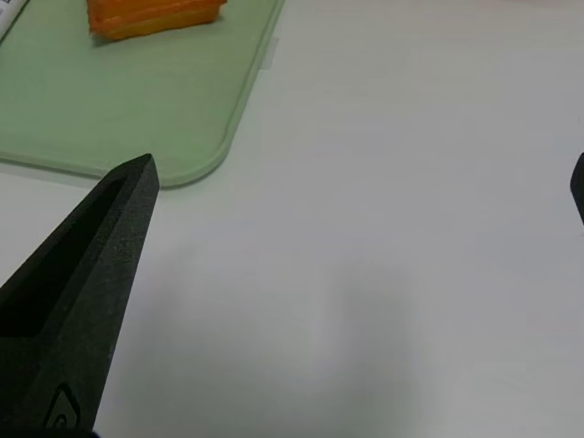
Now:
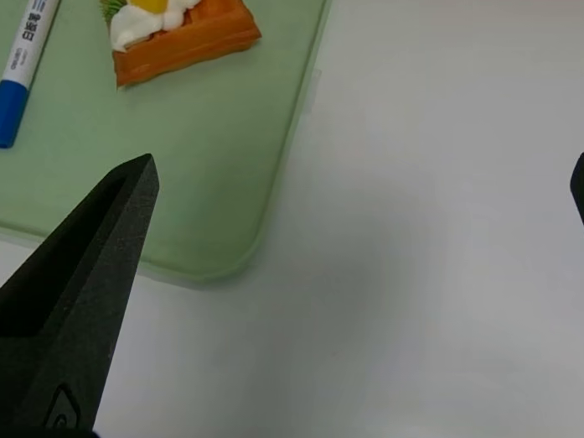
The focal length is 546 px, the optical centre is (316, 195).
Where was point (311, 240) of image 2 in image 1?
[270, 159]
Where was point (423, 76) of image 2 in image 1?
[367, 45]
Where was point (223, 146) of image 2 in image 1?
[187, 89]
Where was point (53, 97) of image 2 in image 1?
[24, 49]
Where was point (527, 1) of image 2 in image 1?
[448, 1]
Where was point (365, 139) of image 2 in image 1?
[319, 86]
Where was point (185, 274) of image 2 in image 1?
hidden
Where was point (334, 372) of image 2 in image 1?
[296, 265]
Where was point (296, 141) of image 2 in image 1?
[255, 87]
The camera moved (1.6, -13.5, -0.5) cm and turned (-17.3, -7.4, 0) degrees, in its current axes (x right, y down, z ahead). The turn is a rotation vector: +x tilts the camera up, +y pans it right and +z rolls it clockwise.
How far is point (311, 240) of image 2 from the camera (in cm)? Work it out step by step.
In image 1: (270, 159)
Lens distortion: small
Corrected for the turn = (270, 159) rotated by (17.3, 7.4, 0) degrees = (340, -15)
Disparity in y = -15 - 240 = -255 px
Pixels from centre = -15 - 195 = -210 px
Depth = (focal length * move down - pixels from centre * move ahead) / disparity = (546 * (-13.5) - (-210) * (-0.5)) / (-255) = (-7371 - 105) / (-255) = -7476 / (-255) = 29.3 cm
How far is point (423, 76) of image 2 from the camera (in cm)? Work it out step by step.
In image 1: (367, 45)
Lens distortion: small
Corrected for the turn = (367, 45) rotated by (17.3, 7.4, 0) degrees = (453, -161)
Disparity in y = -161 - 76 = -237 px
Pixels from centre = -161 - 195 = -356 px
Depth = (focal length * move down - pixels from centre * move ahead) / disparity = (546 * (-13.5) - (-356) * (-0.5)) / (-237) = (-7371 - 178) / (-237) = -7549 / (-237) = 31.9 cm
